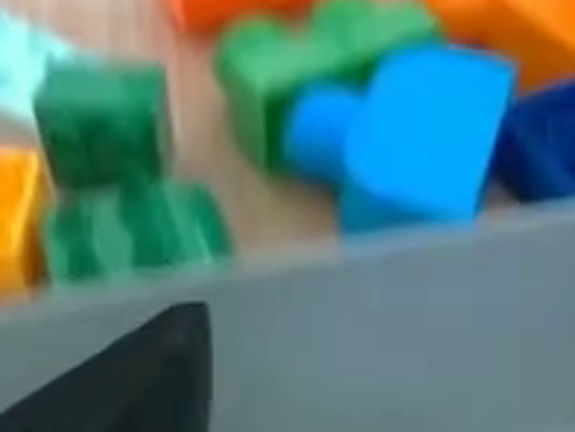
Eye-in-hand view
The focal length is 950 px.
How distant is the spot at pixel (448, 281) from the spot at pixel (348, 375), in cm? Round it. Approximately 3 cm.
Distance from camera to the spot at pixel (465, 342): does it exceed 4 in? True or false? True.
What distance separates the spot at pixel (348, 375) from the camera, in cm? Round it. Approximately 19 cm.
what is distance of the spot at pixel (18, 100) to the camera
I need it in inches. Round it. Approximately 11 in.
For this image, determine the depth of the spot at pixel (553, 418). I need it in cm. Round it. Approximately 22 cm.
